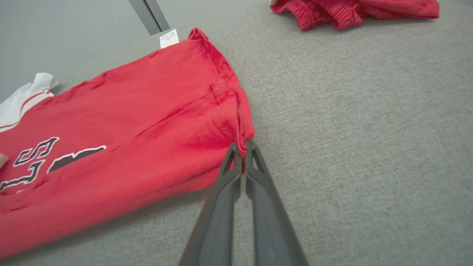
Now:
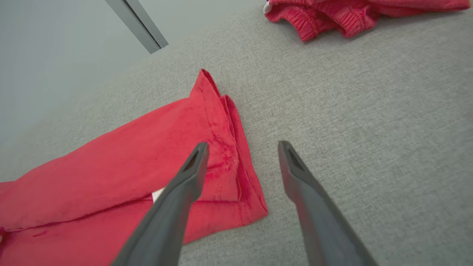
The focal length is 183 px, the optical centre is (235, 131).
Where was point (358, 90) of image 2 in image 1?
[343, 69]
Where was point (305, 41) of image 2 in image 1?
[303, 30]
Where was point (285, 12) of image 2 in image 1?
[289, 3]
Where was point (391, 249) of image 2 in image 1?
[360, 182]
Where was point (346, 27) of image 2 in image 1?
[338, 19]
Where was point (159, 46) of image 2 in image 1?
[161, 30]
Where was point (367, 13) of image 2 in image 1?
[356, 10]
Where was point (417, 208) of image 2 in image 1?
[382, 154]
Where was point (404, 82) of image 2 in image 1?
[381, 66]
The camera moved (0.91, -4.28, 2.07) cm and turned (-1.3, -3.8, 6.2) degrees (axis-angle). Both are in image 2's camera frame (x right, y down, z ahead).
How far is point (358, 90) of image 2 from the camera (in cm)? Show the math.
Same point in image 1: (343, 69)
Lens distortion: small
Without the rotation = (343, 69) rotated by (1.3, 3.8, -6.2) degrees = (353, 49)
Disparity in y = 49 - 90 = -41 px
Pixels from centre = 49 - 131 = -82 px
Depth = (focal length * move down - pixels from centre * move ahead) / disparity = (183 * (-4.28) - (-82) * 2.07) / (-41) = (-783.24 - (-169.74)) / (-41) = -613.5 / (-41) = 15.0 cm
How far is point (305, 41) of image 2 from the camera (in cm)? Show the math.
Same point in image 1: (303, 30)
Lens distortion: small
Without the rotation = (303, 30) rotated by (1.3, 3.8, -6.2) degrees = (306, 14)
Disparity in y = 14 - 41 = -27 px
Pixels from centre = 14 - 131 = -117 px
Depth = (focal length * move down - pixels from centre * move ahead) / disparity = (183 * (-4.28) - (-117) * 2.07) / (-27) = (-783.24 - (-242.19)) / (-27) = -541.05 / (-27) = 20.0 cm
